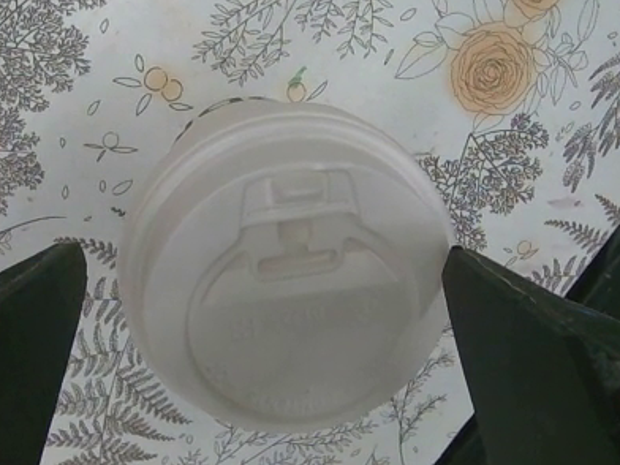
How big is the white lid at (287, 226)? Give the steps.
Physical size ≈ 8.5 cm
Opposite edges: (275, 430), (295, 108)
Size in the image = √((295 − 275)² + (430 − 108)²) = 323 px
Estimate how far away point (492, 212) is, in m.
0.296
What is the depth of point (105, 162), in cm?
26.0
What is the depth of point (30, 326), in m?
0.117
